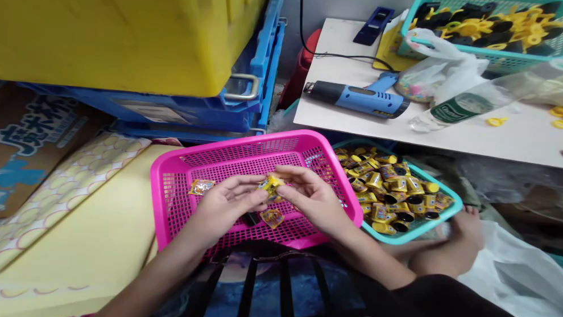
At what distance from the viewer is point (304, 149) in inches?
17.16

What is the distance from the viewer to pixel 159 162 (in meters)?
0.313

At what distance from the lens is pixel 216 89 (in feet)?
0.635

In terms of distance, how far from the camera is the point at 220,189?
0.764 ft

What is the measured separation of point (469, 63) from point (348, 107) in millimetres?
283

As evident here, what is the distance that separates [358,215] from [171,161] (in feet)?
1.231

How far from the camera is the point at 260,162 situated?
435 millimetres

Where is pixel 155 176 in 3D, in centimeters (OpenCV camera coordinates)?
(-23.2, 4.5, 30.8)

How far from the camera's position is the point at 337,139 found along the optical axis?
2.123ft

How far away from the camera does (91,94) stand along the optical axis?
0.243 meters

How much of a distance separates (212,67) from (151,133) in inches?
15.44

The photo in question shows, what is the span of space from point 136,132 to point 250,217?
1.401ft

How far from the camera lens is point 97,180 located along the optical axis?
0.360m

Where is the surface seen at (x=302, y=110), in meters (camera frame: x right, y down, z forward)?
(0.056, -0.176, 0.485)

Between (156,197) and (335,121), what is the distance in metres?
0.467

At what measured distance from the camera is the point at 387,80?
0.496m

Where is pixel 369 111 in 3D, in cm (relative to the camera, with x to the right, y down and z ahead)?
(21.9, -15.7, 46.6)

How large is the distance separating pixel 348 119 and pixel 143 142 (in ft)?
1.799
